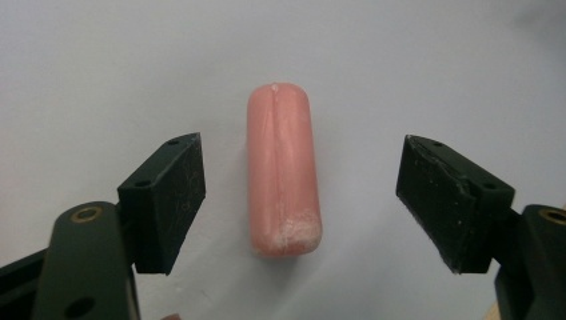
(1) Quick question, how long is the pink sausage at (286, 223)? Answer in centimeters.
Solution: 7.6
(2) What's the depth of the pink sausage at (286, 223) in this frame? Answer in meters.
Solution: 0.112
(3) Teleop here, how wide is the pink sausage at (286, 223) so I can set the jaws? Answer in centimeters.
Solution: 2.8
